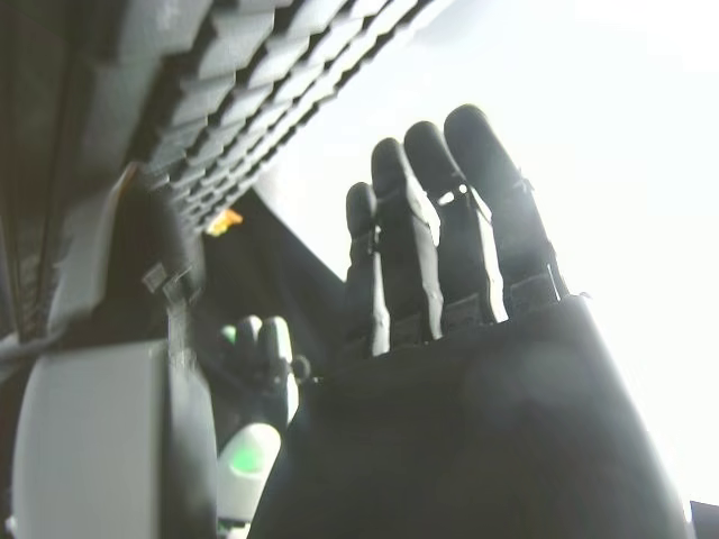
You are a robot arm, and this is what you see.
(1) Judge whether the surface at (92, 118) lies more than 4.5 inches away from the camera. (Y/N)
Solution: N
(2) What is the true 3D distance from the surface at (52, 124) to the surface at (79, 30)? I need it in inches. Roughly is fine. Write numbers in words.
Solution: one inch
(3) Quick sanity check: the surface at (52, 124) more than 6 inches out from the camera? (Y/N)
Solution: N
(4) Camera distance of the surface at (41, 52)? I need it in inches. Roughly is fine. Write numbers in words.
Solution: two inches
(5) Where along the depth axis is the surface at (67, 46), counting from the camera? I need it in inches. Roughly is fine. Write numbers in words.
Solution: two inches
(6) Depth to the surface at (26, 99), please. I need it in inches. Roughly is fine. Write numbers in words.
Solution: two inches
(7) If I'm looking through this camera, how far away is the surface at (79, 30)? I need it in inches. Roughly is fine. Write numbers in words.
Solution: two inches
